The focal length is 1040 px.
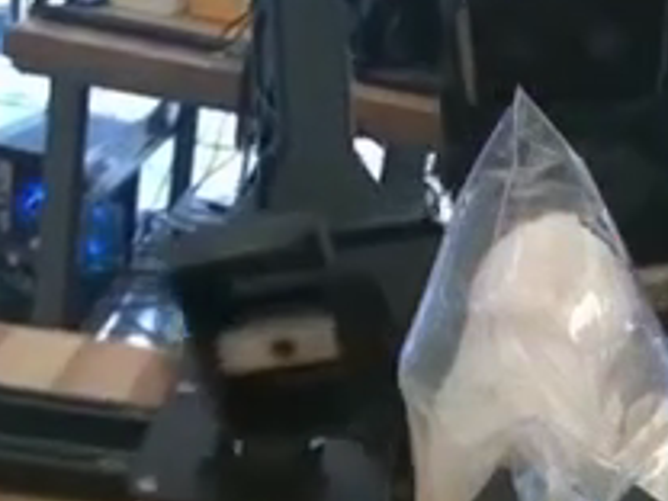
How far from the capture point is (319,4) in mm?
506

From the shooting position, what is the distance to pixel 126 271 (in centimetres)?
261.1

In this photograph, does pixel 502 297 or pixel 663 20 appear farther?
pixel 663 20

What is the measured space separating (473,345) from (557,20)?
126 millimetres

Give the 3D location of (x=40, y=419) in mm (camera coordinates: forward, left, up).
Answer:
(565, 152, -90)

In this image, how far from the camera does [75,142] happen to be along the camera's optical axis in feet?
6.033

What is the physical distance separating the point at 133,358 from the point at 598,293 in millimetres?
591

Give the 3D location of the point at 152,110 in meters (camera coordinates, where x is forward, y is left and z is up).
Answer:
(2.824, 0.459, 0.357)

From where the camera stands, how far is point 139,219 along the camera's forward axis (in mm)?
2879

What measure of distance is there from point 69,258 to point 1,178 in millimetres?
536

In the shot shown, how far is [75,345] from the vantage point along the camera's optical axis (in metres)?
0.690

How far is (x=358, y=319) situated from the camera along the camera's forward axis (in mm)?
238

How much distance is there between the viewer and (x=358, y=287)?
0.781 ft

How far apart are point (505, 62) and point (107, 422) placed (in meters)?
0.398

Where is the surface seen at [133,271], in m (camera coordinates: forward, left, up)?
(2.626, 0.479, -0.056)

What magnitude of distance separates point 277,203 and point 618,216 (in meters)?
0.258

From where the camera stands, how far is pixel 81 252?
208.6 centimetres

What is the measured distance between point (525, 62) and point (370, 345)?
0.072 meters

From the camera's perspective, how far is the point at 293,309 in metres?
0.241
